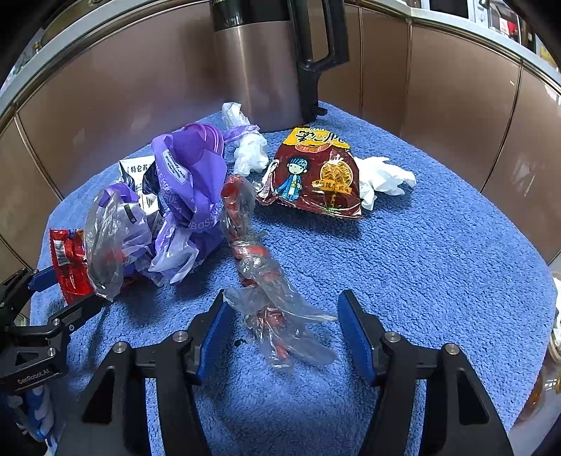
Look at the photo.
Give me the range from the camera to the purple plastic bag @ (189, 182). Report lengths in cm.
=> Approximately 10.9 cm
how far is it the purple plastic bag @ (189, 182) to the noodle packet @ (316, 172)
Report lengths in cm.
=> Approximately 9.1 cm
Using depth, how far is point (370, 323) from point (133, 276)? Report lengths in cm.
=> Approximately 16.4 cm
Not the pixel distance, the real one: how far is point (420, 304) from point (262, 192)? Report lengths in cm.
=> Approximately 13.9 cm
